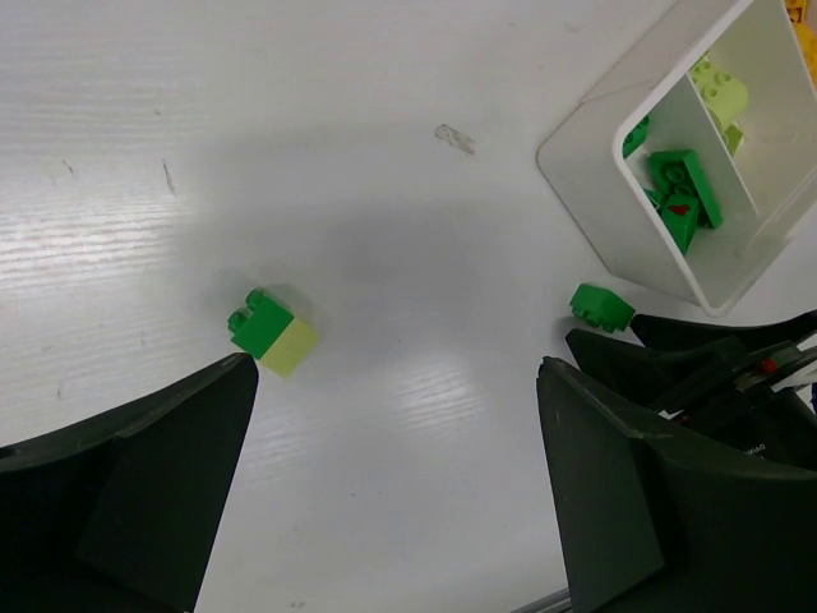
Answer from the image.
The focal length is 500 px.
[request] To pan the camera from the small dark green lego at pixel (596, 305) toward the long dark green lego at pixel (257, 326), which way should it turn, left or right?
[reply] Left
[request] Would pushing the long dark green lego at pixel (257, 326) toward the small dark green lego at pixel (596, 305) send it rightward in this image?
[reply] Yes
